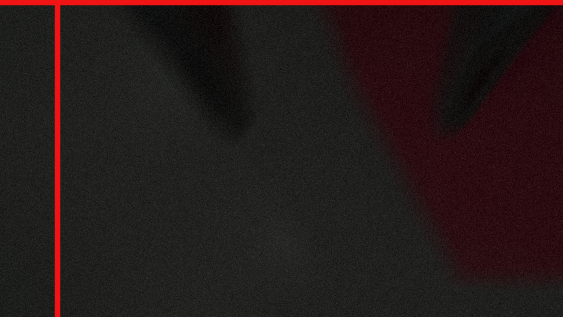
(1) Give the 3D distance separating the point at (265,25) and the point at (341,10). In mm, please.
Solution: 33 mm.
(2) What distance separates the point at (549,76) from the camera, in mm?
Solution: 120 mm.
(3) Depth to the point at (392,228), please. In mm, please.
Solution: 179 mm.
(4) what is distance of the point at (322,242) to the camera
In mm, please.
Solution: 200 mm.
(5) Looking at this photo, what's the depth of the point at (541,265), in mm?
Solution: 144 mm.
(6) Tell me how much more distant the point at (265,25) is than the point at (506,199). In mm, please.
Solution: 26 mm.
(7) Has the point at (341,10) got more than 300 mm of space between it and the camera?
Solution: No.
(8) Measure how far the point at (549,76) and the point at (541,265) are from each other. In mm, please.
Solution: 65 mm.
